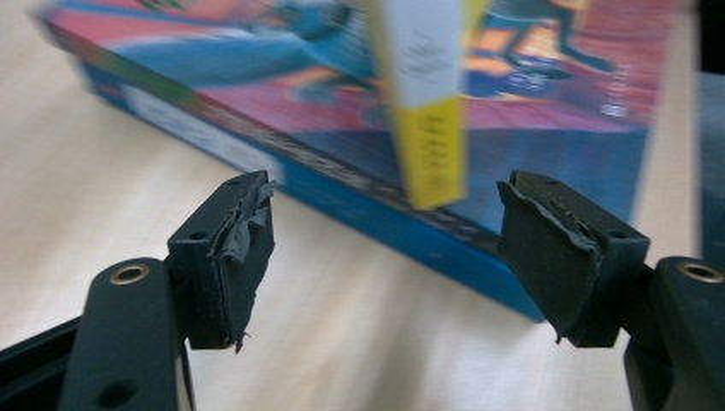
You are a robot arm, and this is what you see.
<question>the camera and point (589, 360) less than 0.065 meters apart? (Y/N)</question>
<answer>N.</answer>
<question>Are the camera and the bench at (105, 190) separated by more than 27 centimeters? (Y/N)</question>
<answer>N.</answer>
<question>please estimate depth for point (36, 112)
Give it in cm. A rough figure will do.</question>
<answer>About 19 centimeters.</answer>
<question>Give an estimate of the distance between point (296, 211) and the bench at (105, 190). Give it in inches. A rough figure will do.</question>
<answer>About 3 inches.</answer>
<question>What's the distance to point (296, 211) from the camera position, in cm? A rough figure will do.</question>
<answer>About 17 centimeters.</answer>
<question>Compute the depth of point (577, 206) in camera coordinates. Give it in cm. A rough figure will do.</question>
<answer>About 8 centimeters.</answer>
